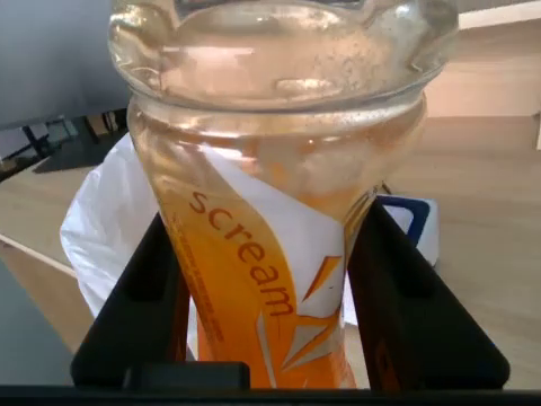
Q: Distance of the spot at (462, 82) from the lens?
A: Relative to the camera, the spot at (462, 82) sits at a depth of 56.2 cm.
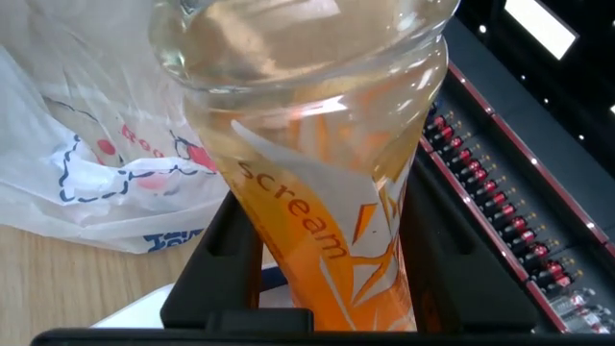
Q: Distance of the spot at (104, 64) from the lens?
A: Relative to the camera, the spot at (104, 64) sits at a depth of 25.1 cm.
